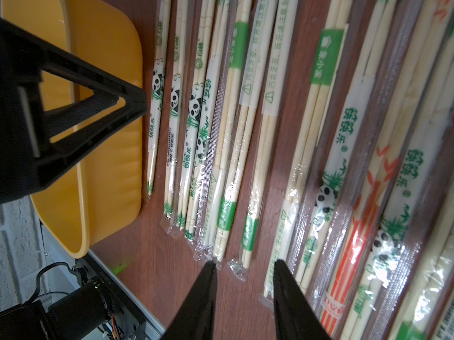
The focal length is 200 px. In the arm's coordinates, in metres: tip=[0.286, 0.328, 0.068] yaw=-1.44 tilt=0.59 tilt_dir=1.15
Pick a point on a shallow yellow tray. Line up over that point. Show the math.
Shallow yellow tray: at (89, 204)
Going straight down, the gripper lands at: (287, 228)
Gap right in the picture ≈ -0.163 m
Gap up in the picture ≈ 0.001 m
Picture right, in the arm's axes = (cos(yaw), sin(yaw)) = (cos(-1.44), sin(-1.44)) = (0.130, -0.991)
Picture up, in the arm's axes = (-sin(yaw), cos(yaw)) = (0.991, 0.130)
Move = gap right × picture right + gap up × picture up = -0.163 × (0.130, -0.991) + 0.001 × (0.991, 0.130) = (-0.020, 0.162) m
Goal = tip + move = (0.286, 0.328) + (-0.020, 0.162) = (0.266, 0.490) m
Distance to move = √((-0.020)² + 0.162²) = 0.163 m
Lined up before the move (within 0.02 m)? 0.163 ≥ 0.02, so no
